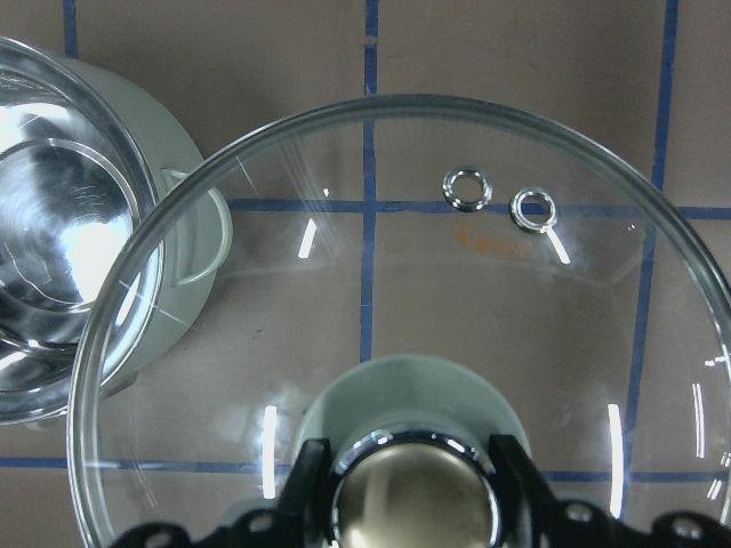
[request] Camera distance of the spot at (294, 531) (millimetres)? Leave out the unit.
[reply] 107
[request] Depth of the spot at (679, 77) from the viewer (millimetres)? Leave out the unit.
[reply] 423
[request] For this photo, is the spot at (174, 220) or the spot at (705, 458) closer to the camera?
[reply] spot at (174, 220)
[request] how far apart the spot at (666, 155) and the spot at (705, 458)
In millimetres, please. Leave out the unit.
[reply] 267
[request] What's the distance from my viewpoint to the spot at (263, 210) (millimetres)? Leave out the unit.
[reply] 409
